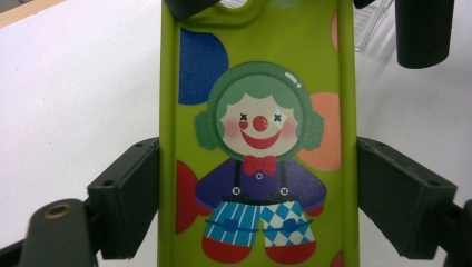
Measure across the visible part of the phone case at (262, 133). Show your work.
Physical span ≈ 6.8 cm
Opposite edges: (160, 133), (355, 133)
Apparent span = 355 - 160 = 195 px
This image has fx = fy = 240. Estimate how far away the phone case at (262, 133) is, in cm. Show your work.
Depth = focal length × physical span / apparent span = 240 × 6.8 / 195 = 8.4 cm
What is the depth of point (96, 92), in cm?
22.0
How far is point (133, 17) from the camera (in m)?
0.295
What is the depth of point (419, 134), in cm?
18.8
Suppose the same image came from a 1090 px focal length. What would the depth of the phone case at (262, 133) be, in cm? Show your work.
Depth = focal length × physical span / apparent span = 1090 × 6.8 / 195 = 38.0 cm
